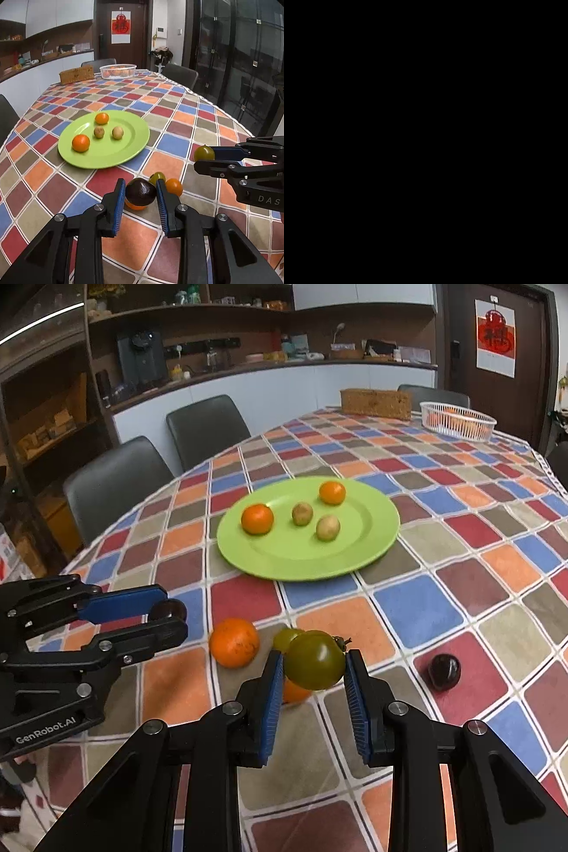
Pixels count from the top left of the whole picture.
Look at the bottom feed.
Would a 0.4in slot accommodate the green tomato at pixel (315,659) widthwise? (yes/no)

No.

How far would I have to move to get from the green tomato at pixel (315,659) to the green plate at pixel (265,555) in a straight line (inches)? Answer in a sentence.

The actual distance between the green tomato at pixel (315,659) and the green plate at pixel (265,555) is close to 7.5in.

